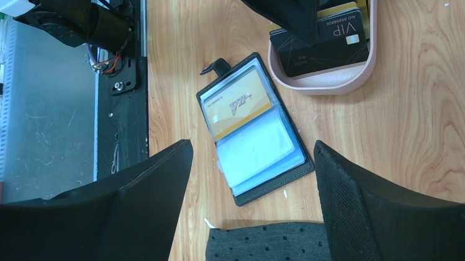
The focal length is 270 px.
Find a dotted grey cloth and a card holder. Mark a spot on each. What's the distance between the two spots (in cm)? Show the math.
Dotted grey cloth: pixel (293, 240), depth ≈ 27.7 cm
Card holder: pixel (266, 160), depth ≈ 28.5 cm
Gap in the image plane ≈ 8.7 cm
Depth gap = 28.5 - 27.7 = 0.8 cm
Distance = √(gap in the image plane² + depth gap²) = √(8.7² + 0.8²) = 8.7 cm
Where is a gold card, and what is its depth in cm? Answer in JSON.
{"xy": [233, 107], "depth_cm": 32.5}
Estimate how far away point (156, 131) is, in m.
0.397
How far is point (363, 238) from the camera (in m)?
0.074
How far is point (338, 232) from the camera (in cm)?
9.9
